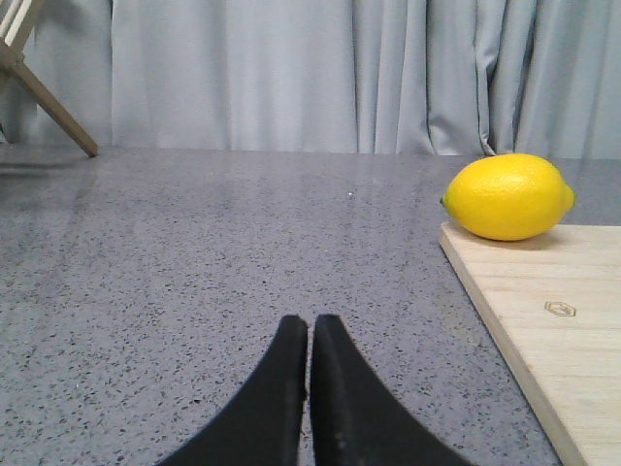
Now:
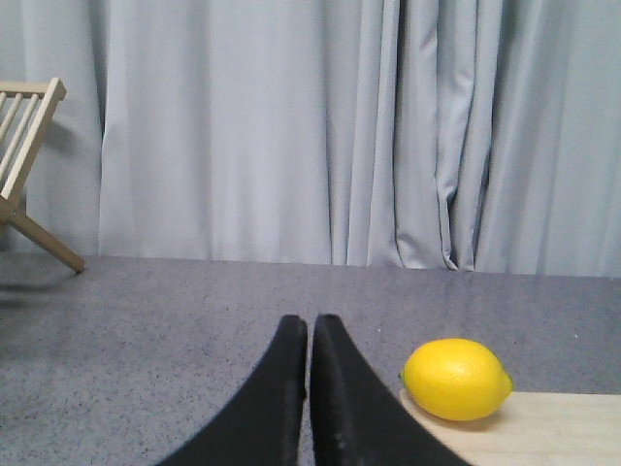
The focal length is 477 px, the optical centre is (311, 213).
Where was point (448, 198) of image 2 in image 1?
[488, 69]
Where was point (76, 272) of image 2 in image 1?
[89, 155]
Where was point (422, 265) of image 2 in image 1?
[456, 151]
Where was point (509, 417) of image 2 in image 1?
[567, 242]
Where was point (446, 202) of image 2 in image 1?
[486, 75]
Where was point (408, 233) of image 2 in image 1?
[442, 116]
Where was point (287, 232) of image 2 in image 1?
[310, 118]
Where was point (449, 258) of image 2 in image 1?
[487, 142]
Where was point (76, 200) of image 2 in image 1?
[86, 84]
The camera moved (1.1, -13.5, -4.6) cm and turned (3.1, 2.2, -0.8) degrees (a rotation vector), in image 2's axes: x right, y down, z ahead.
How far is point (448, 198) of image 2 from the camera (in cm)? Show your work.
Match in image 1: (488, 69)
Lens distortion: small
Without the rotation = (488, 69) rotated by (-3.1, -2.2, 0.8) degrees = (467, 101)
Shift in y = 101 − 198 = -97 px
Pixels from centre = 101 − 213 = -112 px
Depth = (focal length × move down − pixels from centre × move ahead) ÷ shift = (477 × (-13.5) − (-112) × (-4.6)) ÷ (-97) = (-6439.5 − 515.2) ÷ (-97) = -6954.7 ÷ (-97) = 71.7 cm
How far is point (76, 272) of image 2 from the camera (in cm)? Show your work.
Match in image 1: (89, 155)
Lens distortion: small
Without the rotation = (89, 155) rotated by (-3.1, -2.2, 0.8) degrees = (68, 177)
Shift in y = 177 − 272 = -95 px
Pixels from centre = 177 − 213 = -36 px
Depth = (focal length × move down − pixels from centre × move ahead) ÷ shift = (477 × (-13.5) − (-36) × (-4.6)) ÷ (-95) = (-6439.5 − 165.6) ÷ (-95) = -6605.1 ÷ (-95) = 69.5 cm
